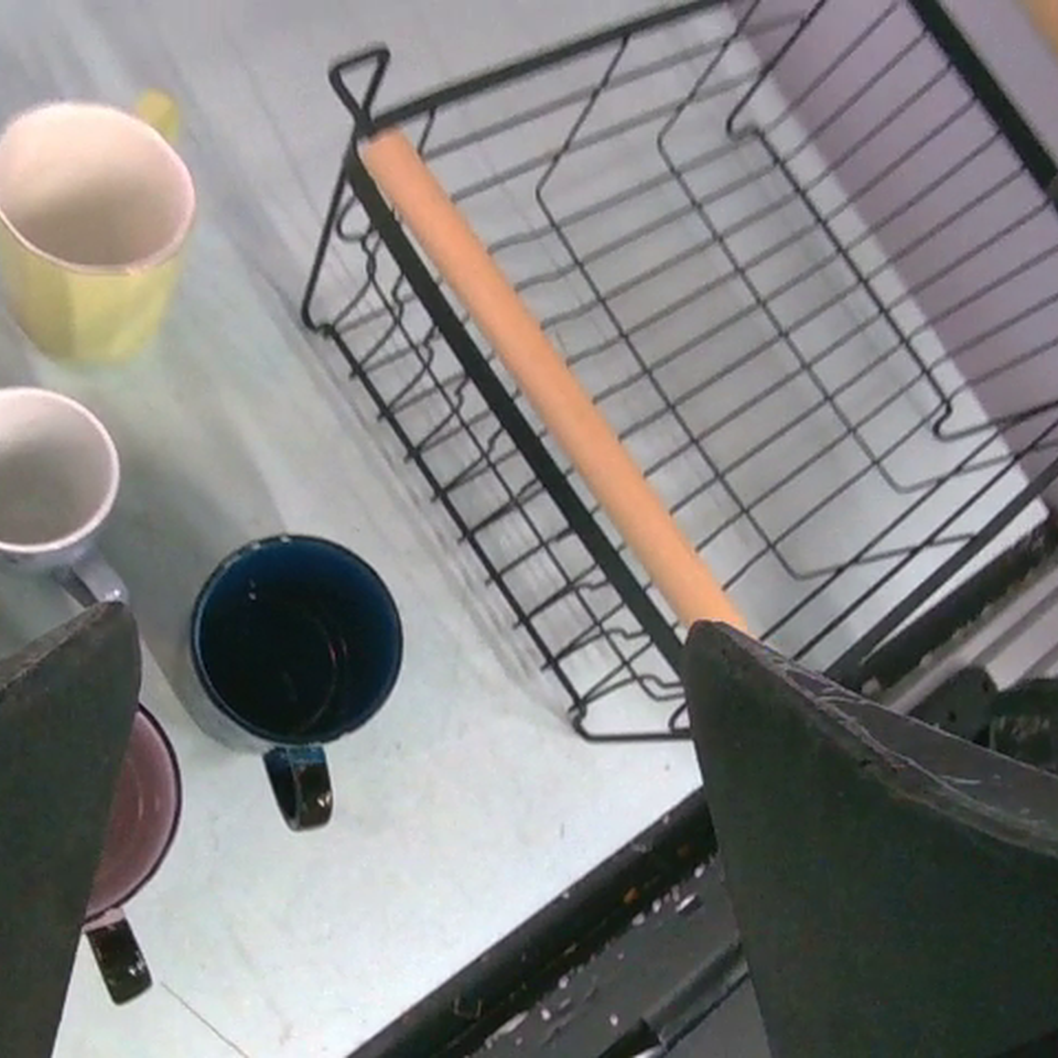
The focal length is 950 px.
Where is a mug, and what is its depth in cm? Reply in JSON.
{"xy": [298, 640], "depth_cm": 45.5}
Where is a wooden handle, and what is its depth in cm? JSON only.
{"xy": [629, 501], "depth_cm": 32.7}
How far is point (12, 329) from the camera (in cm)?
47.4
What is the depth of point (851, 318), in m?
0.686
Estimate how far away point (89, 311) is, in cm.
40.8
